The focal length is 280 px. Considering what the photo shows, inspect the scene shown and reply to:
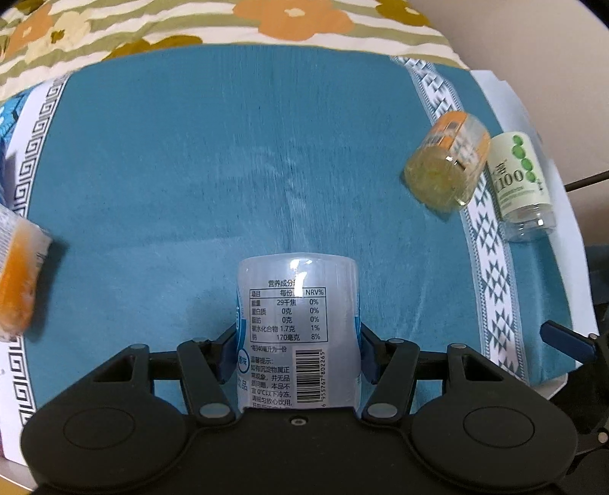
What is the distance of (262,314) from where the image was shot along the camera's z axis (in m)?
0.110

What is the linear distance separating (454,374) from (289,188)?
16.6cm

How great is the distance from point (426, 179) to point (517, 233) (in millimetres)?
135

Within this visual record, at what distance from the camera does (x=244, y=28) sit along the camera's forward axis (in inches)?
17.73

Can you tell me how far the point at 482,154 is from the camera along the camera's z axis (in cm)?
18.4

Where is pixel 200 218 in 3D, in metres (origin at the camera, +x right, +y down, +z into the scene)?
(-0.068, -0.032, 0.186)

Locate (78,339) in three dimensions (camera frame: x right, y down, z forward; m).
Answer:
(-0.156, 0.053, 0.152)

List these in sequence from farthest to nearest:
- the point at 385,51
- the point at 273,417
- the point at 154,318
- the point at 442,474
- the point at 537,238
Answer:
the point at 385,51
the point at 537,238
the point at 154,318
the point at 273,417
the point at 442,474

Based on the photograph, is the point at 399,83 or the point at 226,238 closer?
the point at 226,238

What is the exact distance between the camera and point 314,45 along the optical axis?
473 mm

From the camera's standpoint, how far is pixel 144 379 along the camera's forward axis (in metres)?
0.072

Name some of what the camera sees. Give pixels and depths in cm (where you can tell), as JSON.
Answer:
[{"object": "orange packet", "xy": [16, 277]}, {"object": "green-labelled cup", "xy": [523, 187], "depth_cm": 19.9}, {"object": "orange-labelled cup", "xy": [447, 163], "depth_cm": 17.4}]

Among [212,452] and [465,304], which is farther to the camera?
[465,304]

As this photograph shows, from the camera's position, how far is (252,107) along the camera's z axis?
8.27 inches

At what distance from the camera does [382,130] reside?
23.1 centimetres

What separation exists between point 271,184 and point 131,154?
11.7 cm

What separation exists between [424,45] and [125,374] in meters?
0.822

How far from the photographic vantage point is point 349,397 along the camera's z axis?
10.8 centimetres
